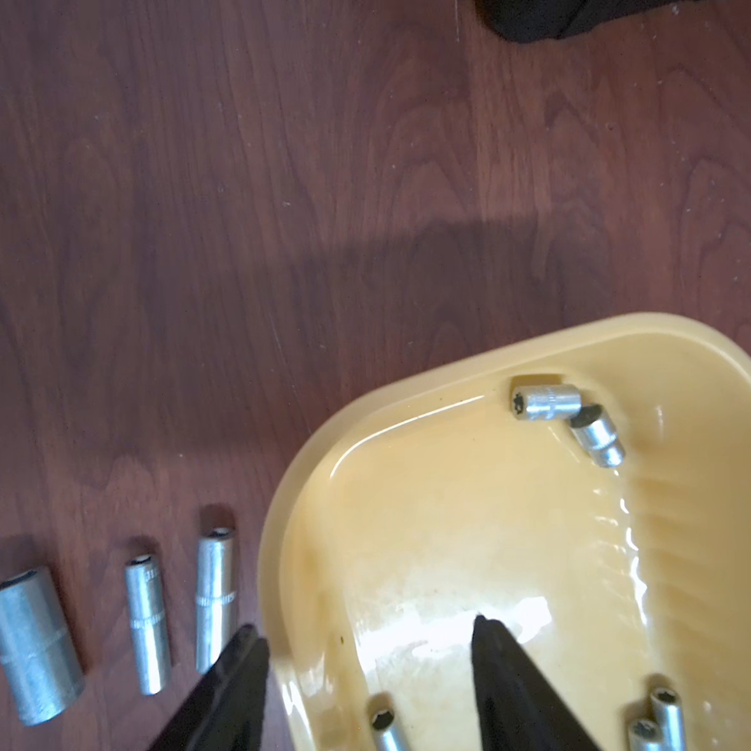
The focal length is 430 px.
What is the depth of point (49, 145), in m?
0.16
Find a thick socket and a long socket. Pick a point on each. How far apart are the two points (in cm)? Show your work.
Thick socket: pixel (34, 645), depth ≈ 15.0 cm
Long socket: pixel (215, 547), depth ≈ 16.1 cm
Difference in the image plane ≈ 6.7 cm
Depth difference = 16.1 - 15.0 = 1.1 cm
Total distance = sqrt(difference in the image plane^2 + depth difference^2) = sqrt(6.7^2 + 1.1^2) = 6.8 cm
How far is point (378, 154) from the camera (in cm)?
18.0
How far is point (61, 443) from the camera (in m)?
0.17
